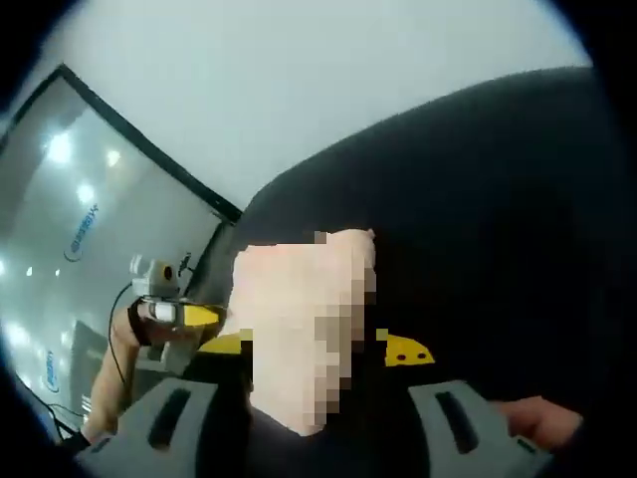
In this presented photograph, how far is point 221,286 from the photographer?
41.9 cm

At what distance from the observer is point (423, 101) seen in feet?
0.957

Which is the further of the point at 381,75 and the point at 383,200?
the point at 381,75

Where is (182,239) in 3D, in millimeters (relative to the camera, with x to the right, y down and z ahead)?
(-530, 2, 696)

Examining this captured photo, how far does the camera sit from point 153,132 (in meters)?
0.529

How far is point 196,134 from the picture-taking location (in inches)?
20.80

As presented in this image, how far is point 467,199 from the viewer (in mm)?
141

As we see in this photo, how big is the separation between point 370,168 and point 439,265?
0.177 m

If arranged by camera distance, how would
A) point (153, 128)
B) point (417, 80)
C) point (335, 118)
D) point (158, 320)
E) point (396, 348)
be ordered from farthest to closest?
point (153, 128) > point (335, 118) > point (417, 80) > point (158, 320) > point (396, 348)

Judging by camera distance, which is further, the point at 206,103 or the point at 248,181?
the point at 248,181

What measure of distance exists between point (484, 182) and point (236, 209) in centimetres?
87.1

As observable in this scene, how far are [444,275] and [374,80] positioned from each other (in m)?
0.358

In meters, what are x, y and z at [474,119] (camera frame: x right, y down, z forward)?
(0.192, -0.147, 0.174)

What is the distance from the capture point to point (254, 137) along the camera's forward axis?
0.509m

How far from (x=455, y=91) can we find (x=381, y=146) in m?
0.194

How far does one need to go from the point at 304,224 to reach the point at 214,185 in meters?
0.626

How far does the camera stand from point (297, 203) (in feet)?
1.201

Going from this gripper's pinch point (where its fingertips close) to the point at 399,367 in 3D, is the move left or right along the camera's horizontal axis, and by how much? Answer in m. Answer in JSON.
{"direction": "right", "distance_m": 0.024}

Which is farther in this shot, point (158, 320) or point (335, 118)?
point (335, 118)

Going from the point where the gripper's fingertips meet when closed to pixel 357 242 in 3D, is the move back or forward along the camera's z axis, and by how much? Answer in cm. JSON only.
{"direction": "forward", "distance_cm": 4.5}

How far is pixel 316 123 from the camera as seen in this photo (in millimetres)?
429

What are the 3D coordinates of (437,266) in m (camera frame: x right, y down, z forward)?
(0.087, 0.020, 0.135)

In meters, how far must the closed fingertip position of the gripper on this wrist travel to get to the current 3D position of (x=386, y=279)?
0.058

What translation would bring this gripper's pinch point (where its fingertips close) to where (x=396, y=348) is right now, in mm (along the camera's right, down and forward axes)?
(28, -1, -38)

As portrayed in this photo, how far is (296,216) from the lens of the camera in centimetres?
34.0

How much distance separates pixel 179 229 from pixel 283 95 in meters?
0.624

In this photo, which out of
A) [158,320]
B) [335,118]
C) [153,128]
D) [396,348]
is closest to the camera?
[396,348]
